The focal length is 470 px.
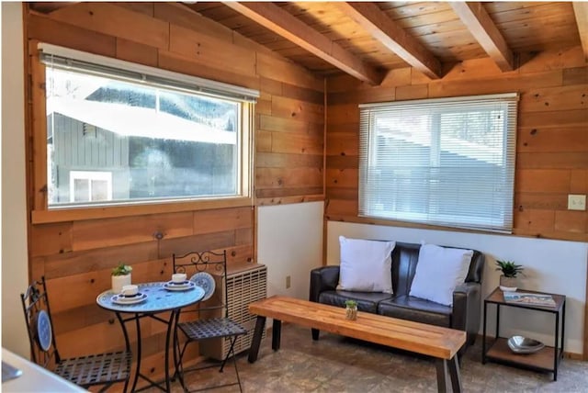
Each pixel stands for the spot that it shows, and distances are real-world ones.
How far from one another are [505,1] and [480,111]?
1235 millimetres

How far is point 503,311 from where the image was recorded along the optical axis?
393cm

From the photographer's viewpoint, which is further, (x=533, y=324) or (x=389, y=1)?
(x=533, y=324)

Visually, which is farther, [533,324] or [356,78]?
[356,78]

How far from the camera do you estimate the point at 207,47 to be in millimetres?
3475

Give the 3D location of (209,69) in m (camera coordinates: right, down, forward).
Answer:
(-0.64, -0.95, 3.50)

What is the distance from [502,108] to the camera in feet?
12.8

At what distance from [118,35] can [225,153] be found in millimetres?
1275

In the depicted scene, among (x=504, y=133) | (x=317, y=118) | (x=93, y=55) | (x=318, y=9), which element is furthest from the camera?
(x=317, y=118)

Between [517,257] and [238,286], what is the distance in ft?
7.57

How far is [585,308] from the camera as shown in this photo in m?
3.62

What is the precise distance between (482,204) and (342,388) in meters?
2.00

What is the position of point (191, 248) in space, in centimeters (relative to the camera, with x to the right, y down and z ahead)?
(-76, 38, 346)

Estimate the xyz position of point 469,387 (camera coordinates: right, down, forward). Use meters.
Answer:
(1.19, 1.29, 3.15)

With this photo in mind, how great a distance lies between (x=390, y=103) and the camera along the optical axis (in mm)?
4441

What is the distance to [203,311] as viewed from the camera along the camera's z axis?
3.47 metres

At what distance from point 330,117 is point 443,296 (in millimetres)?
2131

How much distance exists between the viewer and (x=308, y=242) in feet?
15.4

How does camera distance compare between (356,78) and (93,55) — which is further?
(356,78)

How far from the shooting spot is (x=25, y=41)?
244 centimetres

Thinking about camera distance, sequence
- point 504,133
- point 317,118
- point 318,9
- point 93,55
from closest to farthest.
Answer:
1. point 93,55
2. point 318,9
3. point 504,133
4. point 317,118

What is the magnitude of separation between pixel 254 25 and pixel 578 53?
2.49 meters

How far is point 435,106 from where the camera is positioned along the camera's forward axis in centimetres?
420
